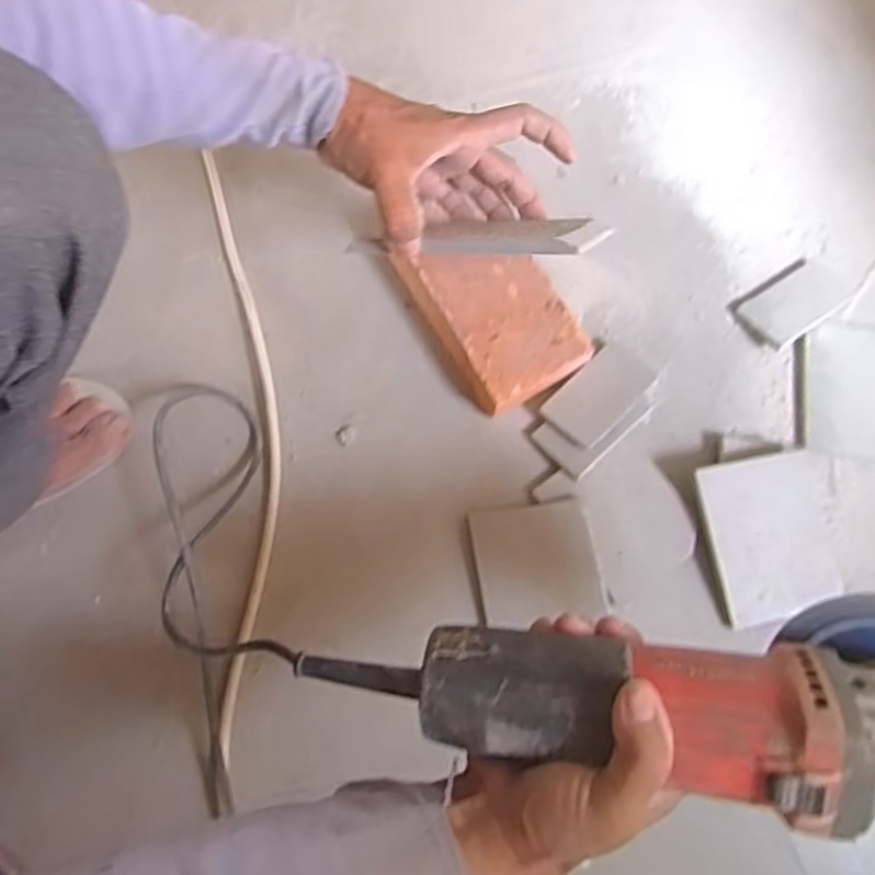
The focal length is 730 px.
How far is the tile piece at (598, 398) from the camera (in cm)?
60.6
